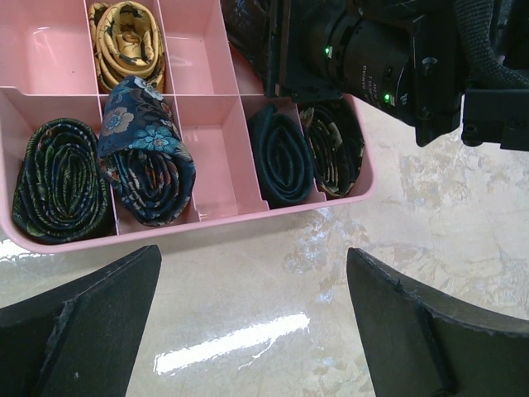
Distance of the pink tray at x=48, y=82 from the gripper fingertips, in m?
0.281 m.
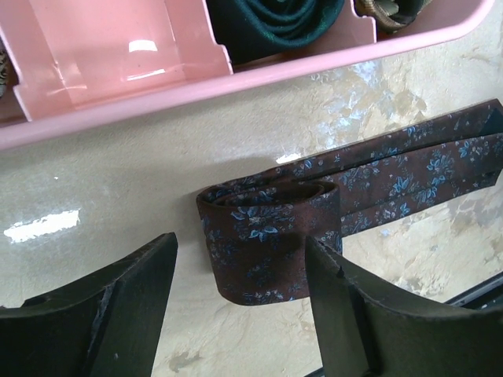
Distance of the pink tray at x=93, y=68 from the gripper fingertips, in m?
0.110 m.
